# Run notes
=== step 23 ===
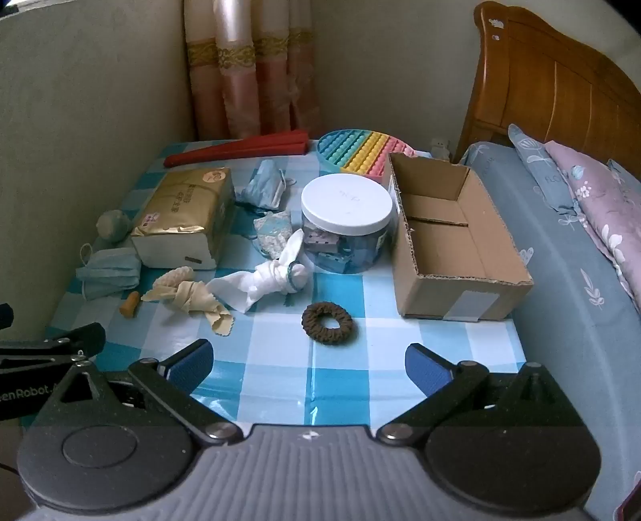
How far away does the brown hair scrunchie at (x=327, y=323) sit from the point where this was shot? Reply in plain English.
About 0.284 m.
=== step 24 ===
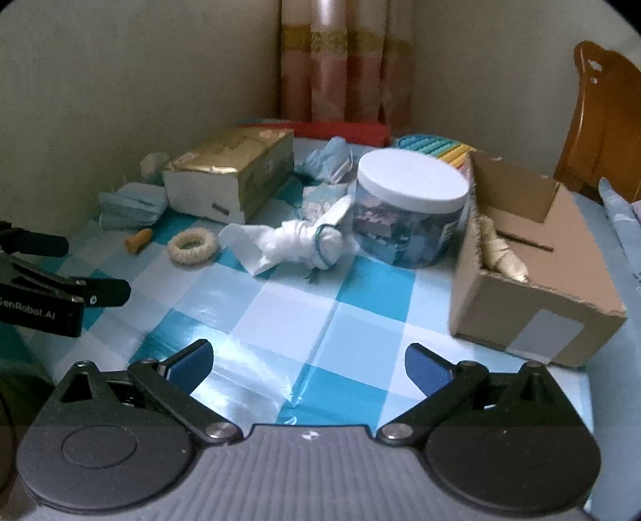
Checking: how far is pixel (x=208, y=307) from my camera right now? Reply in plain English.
I'd estimate 0.210 m.
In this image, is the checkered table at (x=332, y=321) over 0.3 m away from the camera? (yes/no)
no
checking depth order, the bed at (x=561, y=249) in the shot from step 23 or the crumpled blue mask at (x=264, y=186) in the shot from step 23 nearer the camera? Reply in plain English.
The nearer one is the crumpled blue mask.
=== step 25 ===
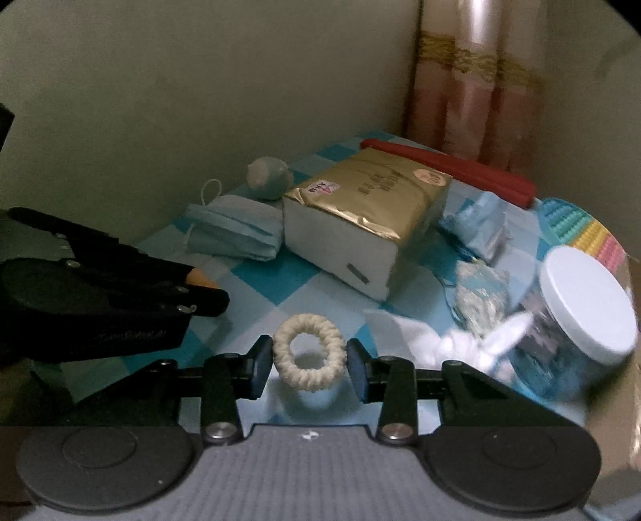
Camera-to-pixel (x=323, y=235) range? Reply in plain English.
It's about 0.211 m away.
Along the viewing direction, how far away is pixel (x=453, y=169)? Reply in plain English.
The depth is 0.370 m.
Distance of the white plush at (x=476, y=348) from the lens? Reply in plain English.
Maybe 0.143 m.
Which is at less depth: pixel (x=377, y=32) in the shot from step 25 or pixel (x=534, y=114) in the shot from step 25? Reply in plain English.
Pixel (x=377, y=32) in the shot from step 25.
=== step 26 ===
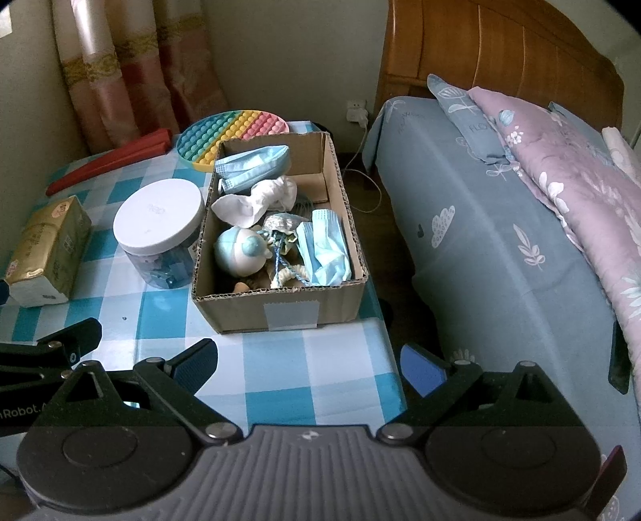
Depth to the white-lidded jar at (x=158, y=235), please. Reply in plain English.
It's 0.239 m away.
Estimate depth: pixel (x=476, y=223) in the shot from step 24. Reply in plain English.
Its depth is about 0.189 m.
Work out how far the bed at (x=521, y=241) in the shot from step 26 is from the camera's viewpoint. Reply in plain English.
Looks like 0.505 m.
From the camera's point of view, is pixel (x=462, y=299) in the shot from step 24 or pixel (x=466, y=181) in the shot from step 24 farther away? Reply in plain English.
Farther: pixel (x=466, y=181) in the shot from step 24
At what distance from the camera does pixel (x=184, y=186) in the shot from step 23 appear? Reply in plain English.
Maybe 0.330 m.
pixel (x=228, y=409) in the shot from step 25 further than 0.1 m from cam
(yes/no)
no
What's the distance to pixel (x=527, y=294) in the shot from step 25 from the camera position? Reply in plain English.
Pixel (x=527, y=294) in the shot from step 25 sits about 0.177 m away.
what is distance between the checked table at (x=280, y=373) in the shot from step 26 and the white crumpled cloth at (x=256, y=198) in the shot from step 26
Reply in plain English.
~0.168 m
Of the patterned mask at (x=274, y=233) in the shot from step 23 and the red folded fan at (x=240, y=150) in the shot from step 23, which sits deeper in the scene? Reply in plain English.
The farther one is the red folded fan.
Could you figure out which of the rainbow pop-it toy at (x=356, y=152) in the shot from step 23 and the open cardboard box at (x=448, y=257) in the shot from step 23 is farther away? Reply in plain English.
It would be the rainbow pop-it toy.
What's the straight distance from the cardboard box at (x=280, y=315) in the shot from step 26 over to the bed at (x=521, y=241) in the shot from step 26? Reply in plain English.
Straight line: 0.539 m.
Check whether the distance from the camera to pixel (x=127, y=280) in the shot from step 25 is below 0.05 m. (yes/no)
no
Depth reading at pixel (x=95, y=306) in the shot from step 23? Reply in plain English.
Estimated at 0.283 m.
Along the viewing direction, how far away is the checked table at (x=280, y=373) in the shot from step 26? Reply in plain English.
Its depth is about 0.242 m.
